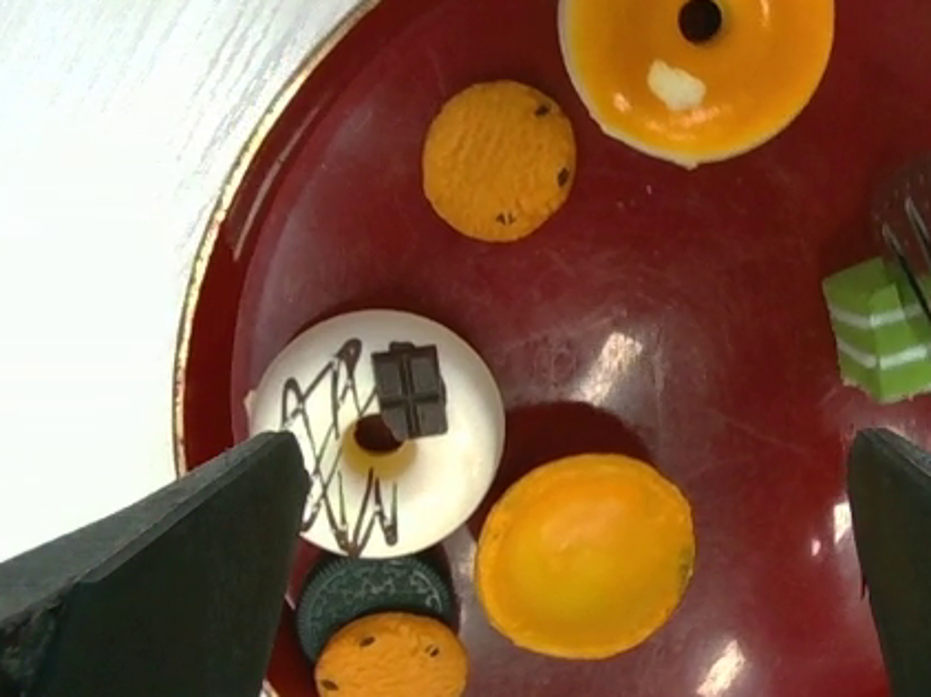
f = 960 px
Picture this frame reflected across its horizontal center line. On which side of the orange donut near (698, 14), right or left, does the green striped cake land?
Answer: Right
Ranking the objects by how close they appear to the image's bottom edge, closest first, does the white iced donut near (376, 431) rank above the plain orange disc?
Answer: No
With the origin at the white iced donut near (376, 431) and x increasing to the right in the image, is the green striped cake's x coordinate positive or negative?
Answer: Positive
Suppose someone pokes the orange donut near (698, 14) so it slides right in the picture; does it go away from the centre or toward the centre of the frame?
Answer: Away from the centre
